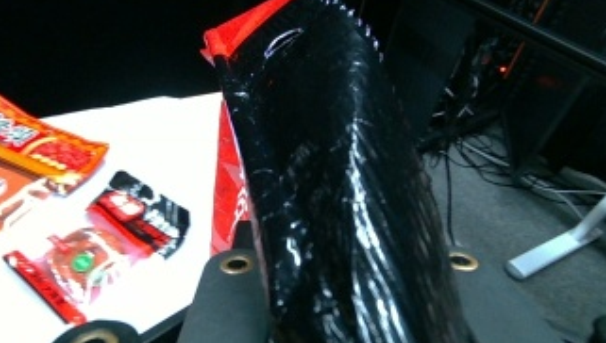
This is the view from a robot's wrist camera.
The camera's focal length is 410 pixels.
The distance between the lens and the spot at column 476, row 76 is 5.8 ft.
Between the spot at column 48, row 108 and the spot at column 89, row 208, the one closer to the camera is the spot at column 89, row 208.
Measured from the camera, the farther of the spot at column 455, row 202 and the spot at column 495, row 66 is the spot at column 495, row 66.
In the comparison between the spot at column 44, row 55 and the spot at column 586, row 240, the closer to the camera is the spot at column 44, row 55.
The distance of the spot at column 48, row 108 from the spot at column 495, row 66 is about 5.8 ft.
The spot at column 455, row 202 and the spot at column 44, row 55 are 4.8 ft apart.
